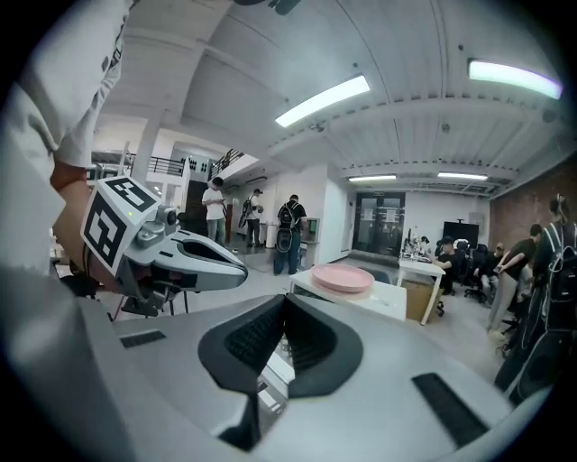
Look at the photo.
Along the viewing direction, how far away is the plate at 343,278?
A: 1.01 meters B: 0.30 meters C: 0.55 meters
C

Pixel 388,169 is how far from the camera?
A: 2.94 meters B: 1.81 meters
A

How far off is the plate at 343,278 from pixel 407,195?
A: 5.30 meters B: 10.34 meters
A

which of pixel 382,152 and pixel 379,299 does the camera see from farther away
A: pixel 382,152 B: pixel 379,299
A

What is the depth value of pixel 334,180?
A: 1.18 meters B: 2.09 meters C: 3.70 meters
C

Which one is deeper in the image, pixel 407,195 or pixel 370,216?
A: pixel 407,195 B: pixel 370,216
B

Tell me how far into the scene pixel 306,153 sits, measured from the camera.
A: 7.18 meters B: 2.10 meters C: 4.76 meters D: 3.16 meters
D

